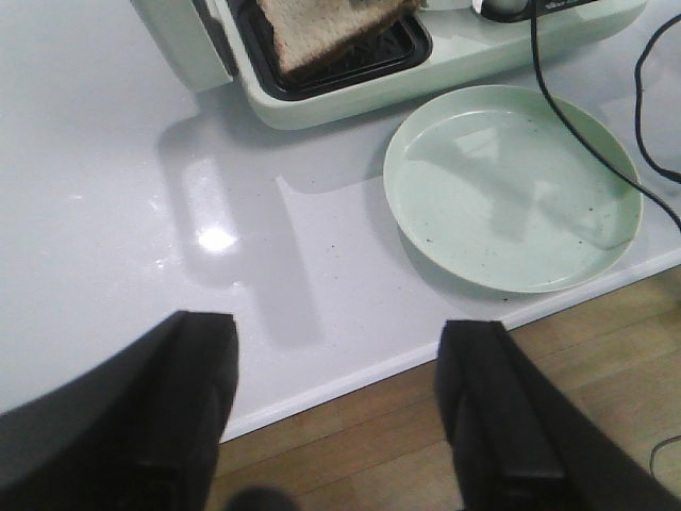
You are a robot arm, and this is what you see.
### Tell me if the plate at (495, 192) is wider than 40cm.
No

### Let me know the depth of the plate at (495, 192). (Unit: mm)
It's roughly 401mm from the lens.

